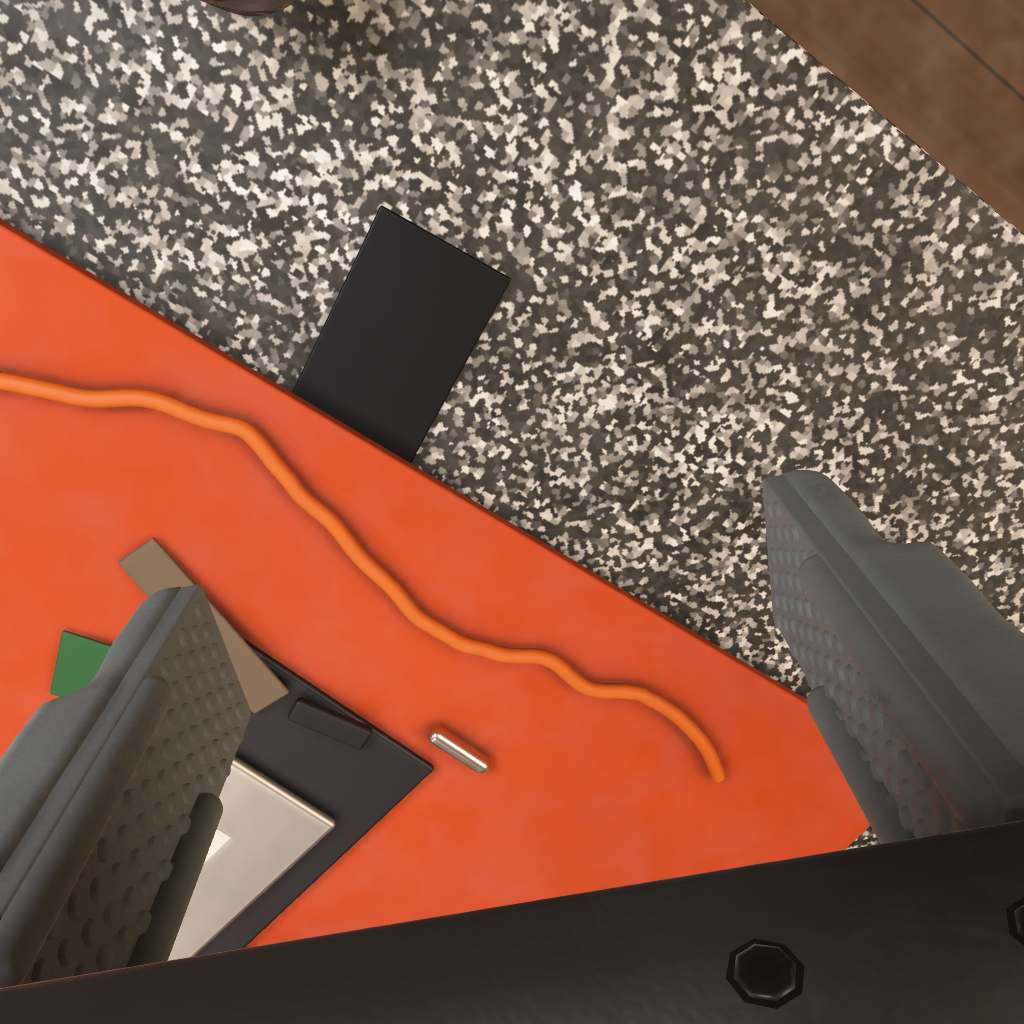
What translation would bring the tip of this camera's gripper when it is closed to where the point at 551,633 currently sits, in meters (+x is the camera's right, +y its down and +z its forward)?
(0.029, 0.063, 0.417)

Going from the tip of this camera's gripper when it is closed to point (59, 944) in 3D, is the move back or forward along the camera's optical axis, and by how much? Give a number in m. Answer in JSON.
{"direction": "back", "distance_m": 0.057}

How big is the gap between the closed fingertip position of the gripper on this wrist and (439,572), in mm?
399

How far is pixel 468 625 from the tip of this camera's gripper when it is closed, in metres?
0.417

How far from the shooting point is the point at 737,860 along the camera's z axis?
656 mm

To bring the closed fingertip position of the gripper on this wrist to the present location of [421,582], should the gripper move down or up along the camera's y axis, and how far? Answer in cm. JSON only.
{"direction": "down", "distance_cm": 2.9}

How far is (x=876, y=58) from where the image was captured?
1.123 meters

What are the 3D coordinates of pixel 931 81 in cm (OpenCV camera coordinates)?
(54.1, -55.6, 113.6)

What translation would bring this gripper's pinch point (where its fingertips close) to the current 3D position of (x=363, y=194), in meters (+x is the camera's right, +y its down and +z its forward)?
(-0.076, -0.184, 0.315)

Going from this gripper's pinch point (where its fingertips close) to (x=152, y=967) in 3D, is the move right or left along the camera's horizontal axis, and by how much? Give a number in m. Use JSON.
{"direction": "left", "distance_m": 0.023}

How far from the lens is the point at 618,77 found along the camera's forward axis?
44.8 cm

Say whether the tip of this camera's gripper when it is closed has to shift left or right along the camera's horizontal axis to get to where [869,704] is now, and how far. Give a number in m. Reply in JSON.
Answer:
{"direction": "right", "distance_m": 0.048}

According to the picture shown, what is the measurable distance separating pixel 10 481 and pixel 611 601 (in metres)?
0.368

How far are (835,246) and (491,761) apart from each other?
39.4cm

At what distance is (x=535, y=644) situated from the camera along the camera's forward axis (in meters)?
0.573

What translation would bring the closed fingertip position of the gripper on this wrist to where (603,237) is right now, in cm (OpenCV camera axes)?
(5.3, -16.5, 32.8)

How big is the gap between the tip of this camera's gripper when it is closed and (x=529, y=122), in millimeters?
373

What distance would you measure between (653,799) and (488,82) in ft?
1.558

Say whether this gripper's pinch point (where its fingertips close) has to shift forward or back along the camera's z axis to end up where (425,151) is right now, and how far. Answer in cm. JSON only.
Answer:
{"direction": "forward", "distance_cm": 30.7}

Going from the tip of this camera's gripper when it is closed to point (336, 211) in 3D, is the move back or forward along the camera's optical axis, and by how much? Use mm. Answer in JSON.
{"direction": "forward", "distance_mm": 318}
